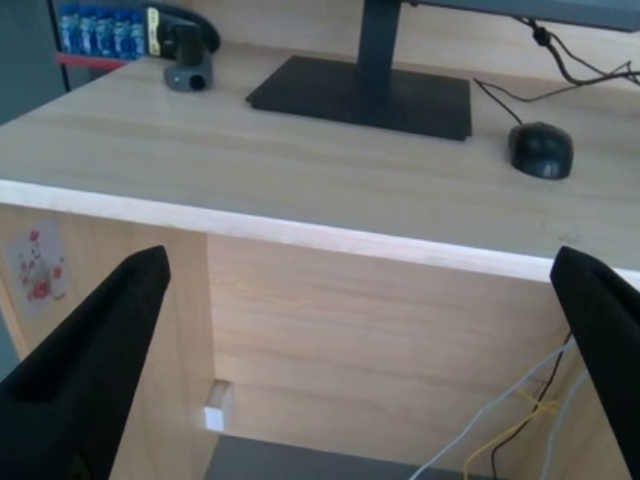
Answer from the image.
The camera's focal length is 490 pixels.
A gripper closing on the black mouse needs an opening of about 5 cm.
